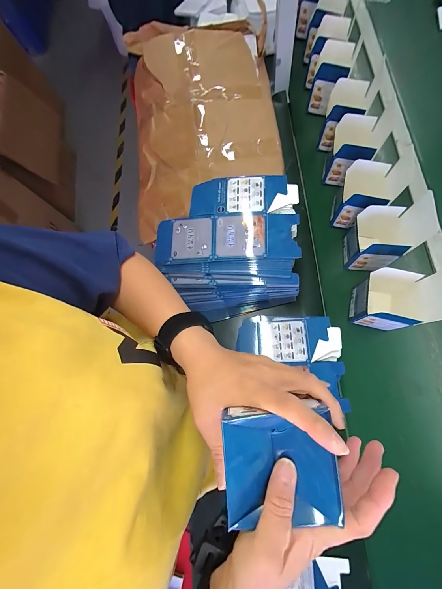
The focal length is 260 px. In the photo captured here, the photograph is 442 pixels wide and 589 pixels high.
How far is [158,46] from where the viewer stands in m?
0.569

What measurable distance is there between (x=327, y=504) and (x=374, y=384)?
15.67 inches

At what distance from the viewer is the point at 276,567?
17.4cm

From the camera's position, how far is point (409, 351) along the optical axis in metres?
0.497

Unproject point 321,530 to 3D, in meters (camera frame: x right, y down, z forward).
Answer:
(0.072, 0.166, 0.181)

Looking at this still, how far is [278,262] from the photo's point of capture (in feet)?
1.382

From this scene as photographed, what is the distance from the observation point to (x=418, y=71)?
71.4cm

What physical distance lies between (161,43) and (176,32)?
45 millimetres

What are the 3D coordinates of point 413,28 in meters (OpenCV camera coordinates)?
(0.579, -0.793, 0.700)

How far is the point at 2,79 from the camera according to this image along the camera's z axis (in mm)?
1216

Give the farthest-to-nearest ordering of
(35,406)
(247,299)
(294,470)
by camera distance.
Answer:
(247,299) > (294,470) > (35,406)

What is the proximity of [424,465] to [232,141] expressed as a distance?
744 millimetres

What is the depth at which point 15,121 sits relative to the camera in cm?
132.3

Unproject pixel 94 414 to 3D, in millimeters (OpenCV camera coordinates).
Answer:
(-86, 84, 188)

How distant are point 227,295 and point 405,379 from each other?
0.389 meters

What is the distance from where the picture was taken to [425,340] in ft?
1.621

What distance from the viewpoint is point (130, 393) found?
0.211 metres

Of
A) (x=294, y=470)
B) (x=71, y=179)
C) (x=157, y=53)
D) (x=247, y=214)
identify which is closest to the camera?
(x=294, y=470)

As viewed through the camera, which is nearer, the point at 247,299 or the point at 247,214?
the point at 247,214

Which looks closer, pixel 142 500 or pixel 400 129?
pixel 142 500

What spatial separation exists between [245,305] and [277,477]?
359mm

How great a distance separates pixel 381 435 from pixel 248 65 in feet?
2.877
